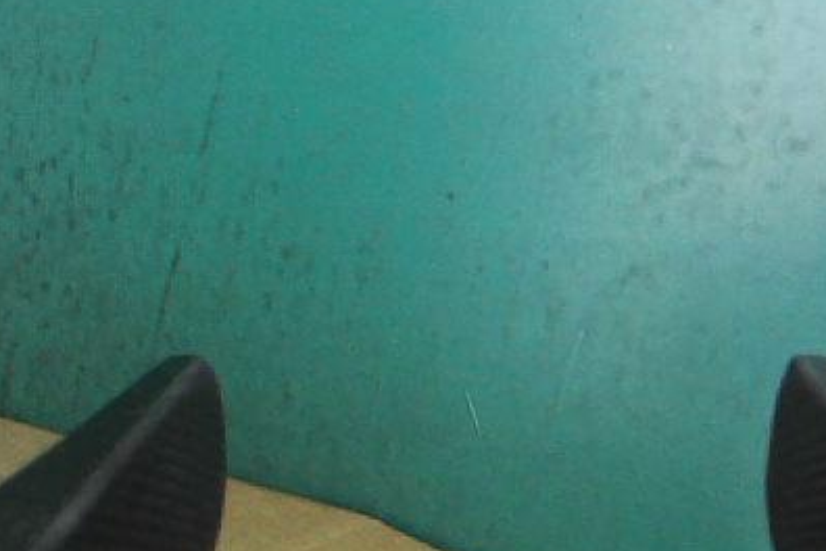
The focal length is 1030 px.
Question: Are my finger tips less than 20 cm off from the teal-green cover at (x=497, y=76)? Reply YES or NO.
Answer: YES

